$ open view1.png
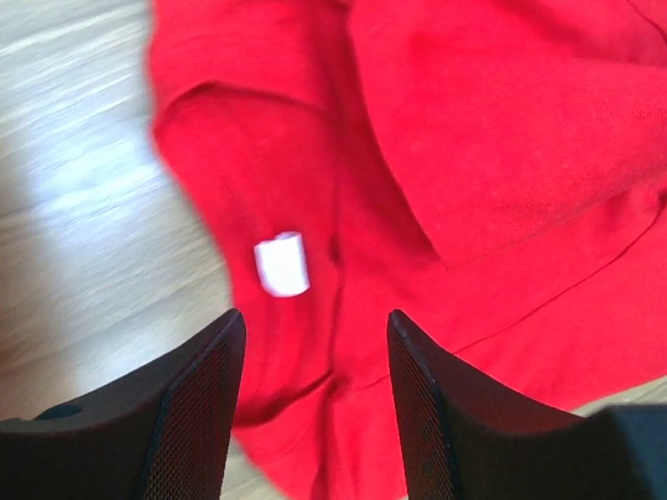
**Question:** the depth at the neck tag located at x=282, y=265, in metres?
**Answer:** Approx. 0.206 meters

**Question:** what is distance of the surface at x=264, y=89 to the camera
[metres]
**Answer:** Approx. 0.195 meters

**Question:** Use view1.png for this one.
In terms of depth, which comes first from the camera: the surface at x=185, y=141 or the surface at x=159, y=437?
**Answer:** The surface at x=159, y=437

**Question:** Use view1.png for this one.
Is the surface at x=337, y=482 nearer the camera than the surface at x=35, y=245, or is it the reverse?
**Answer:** The surface at x=35, y=245

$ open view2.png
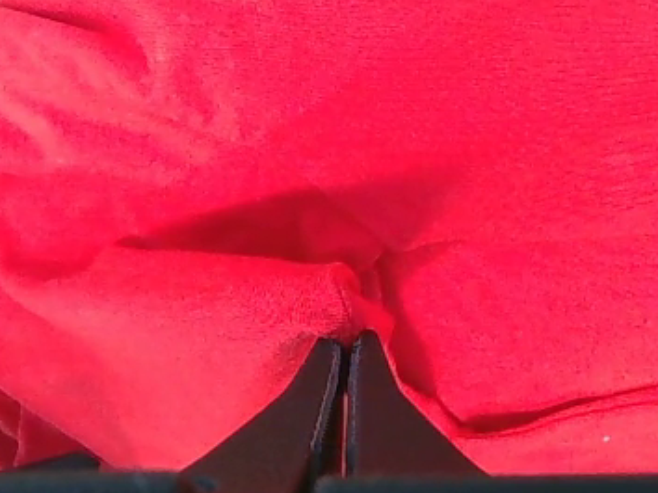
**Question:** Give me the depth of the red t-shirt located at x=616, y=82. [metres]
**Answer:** Approx. 0.165 meters

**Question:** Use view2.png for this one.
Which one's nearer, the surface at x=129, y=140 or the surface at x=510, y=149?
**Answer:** The surface at x=510, y=149

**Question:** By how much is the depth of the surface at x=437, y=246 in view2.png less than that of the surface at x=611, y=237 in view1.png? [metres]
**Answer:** 0.058 meters

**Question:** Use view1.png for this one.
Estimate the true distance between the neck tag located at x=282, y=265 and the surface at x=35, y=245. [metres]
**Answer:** Approx. 0.101 meters

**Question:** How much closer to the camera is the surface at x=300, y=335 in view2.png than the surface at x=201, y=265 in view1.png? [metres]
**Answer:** 0.035 meters

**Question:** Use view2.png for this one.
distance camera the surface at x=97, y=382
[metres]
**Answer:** Approx. 0.242 meters

